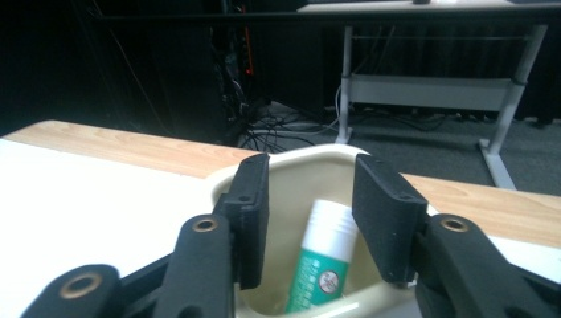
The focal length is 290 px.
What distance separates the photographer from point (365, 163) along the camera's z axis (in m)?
0.094

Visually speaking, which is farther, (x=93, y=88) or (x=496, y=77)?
(x=496, y=77)

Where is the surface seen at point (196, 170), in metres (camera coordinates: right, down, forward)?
(-0.103, 0.014, 0.352)

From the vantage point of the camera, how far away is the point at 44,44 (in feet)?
3.295

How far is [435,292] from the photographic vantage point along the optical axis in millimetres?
65

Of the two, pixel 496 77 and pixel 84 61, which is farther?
pixel 496 77

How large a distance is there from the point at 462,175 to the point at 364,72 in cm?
77.8

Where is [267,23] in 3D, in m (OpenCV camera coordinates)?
(-0.039, -0.418, 0.885)

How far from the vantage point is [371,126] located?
1845 millimetres

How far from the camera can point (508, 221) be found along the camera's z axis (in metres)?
0.255

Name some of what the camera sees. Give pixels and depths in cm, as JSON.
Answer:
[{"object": "cup", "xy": [318, 192], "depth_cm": 14.6}]

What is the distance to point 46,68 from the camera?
1.020m

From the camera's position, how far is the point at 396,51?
1.696 meters

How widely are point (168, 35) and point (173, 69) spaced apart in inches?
5.51

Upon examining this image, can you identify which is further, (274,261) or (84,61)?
(84,61)

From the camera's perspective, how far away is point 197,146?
0.408 m

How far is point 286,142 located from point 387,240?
1632mm

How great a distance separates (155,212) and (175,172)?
8.6 cm
